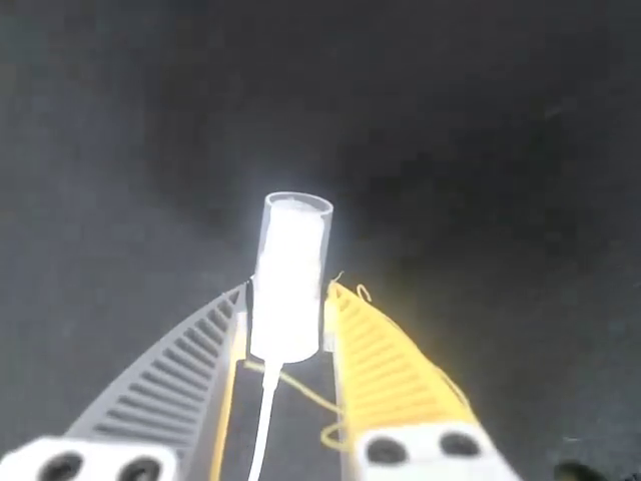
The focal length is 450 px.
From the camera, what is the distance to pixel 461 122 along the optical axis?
0.455ft

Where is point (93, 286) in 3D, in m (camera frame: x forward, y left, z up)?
(0.163, 0.076, -0.018)

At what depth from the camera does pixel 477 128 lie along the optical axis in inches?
5.49

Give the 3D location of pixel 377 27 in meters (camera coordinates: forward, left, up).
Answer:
(0.127, -0.019, 0.057)

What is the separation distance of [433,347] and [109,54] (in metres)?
0.148

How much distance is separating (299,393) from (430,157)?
0.107 metres

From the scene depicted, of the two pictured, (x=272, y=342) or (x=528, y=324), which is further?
(x=528, y=324)

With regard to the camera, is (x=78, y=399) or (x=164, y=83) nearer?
(x=164, y=83)

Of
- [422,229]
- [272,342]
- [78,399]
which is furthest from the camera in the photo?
[78,399]

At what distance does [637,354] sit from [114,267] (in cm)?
20.1

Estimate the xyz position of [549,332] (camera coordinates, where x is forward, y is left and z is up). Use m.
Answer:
(0.174, -0.092, -0.037)

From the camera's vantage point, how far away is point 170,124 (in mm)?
138

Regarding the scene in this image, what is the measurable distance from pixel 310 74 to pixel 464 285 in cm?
9.1

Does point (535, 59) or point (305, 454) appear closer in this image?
point (535, 59)

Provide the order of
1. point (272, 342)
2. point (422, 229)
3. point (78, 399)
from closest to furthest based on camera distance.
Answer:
point (272, 342)
point (422, 229)
point (78, 399)

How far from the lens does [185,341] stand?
0.344 ft

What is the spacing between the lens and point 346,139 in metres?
0.141

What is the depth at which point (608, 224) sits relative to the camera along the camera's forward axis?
0.154 m

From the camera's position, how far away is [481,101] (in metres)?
0.136

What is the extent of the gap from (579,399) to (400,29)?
0.543ft

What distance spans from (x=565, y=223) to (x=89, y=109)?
6.14 inches

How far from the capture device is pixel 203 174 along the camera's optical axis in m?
0.145

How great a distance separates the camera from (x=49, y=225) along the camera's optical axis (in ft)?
0.499
